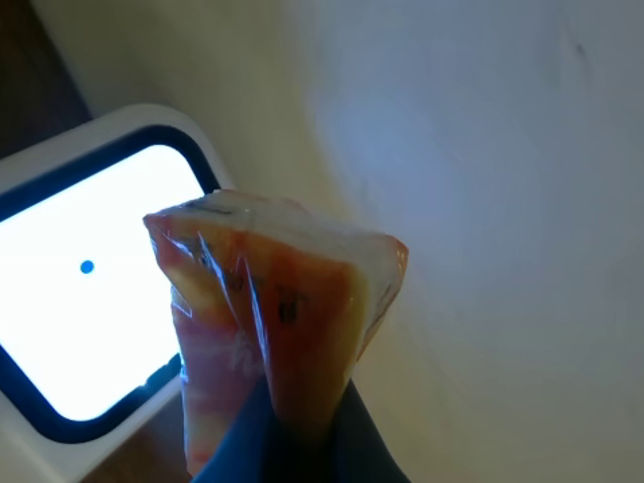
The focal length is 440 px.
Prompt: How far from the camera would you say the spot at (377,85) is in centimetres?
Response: 16.3 centimetres

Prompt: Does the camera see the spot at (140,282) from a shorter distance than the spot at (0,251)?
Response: nope

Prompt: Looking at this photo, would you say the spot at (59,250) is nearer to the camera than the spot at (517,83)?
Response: yep

